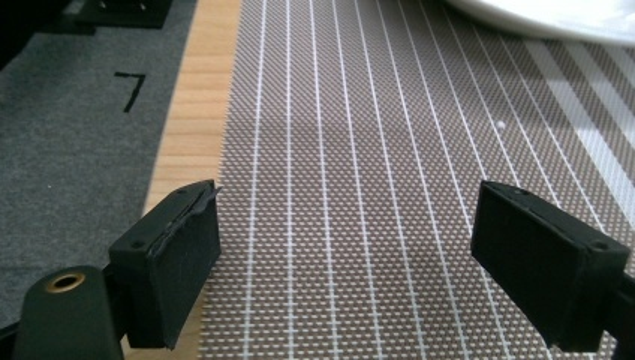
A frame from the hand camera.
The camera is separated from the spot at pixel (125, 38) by 44 inches.
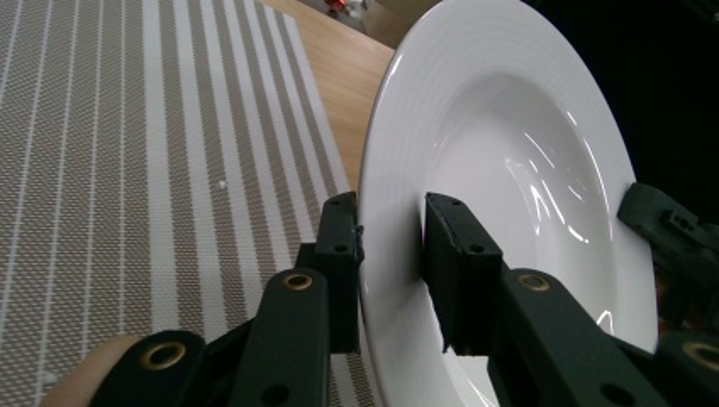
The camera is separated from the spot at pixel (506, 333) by 3 inches.
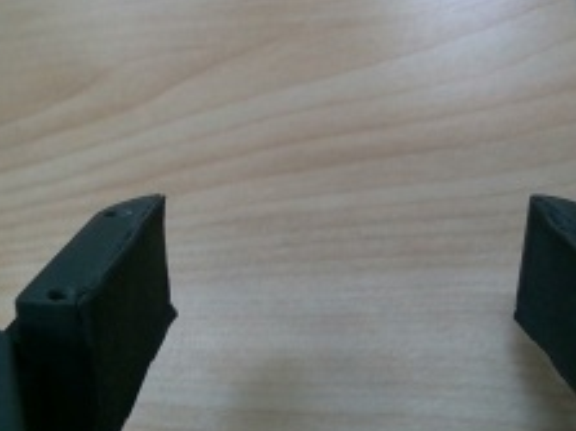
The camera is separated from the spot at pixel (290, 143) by 6 inches.
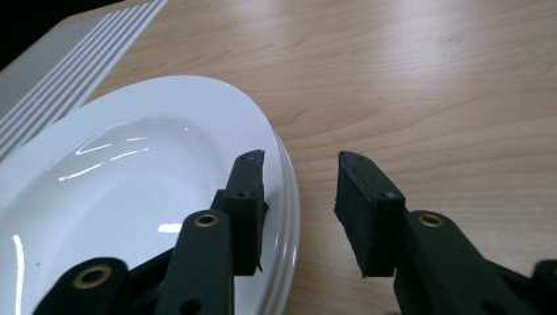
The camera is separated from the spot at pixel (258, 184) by 3 inches.
